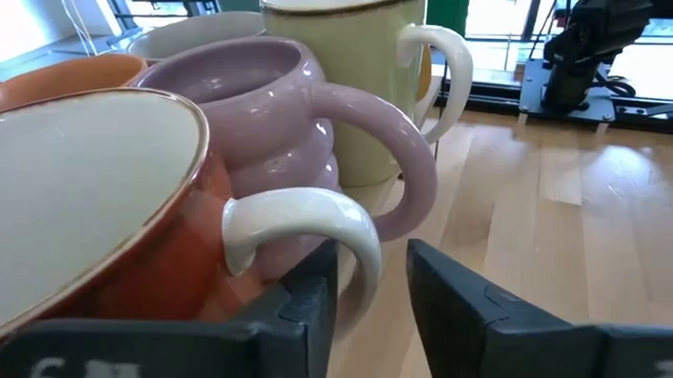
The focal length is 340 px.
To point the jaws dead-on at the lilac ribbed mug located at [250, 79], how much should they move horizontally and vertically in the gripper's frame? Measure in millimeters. The sideways and vertical offset from the gripper's axis to the lilac ribbed mug located at [250, 79] is 57 mm left and 50 mm up.
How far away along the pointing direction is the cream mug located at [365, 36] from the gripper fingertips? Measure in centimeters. The cream mug located at [365, 36] is 8.5 cm ahead.
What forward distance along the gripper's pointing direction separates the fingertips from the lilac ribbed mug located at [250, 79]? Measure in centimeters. Around 9.0 cm to go.
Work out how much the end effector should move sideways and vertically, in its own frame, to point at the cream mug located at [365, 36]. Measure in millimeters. In the tool frame, pointing the fingers straight at the cream mug located at [365, 36] calls for a shift of 2 mm right and 71 mm up.
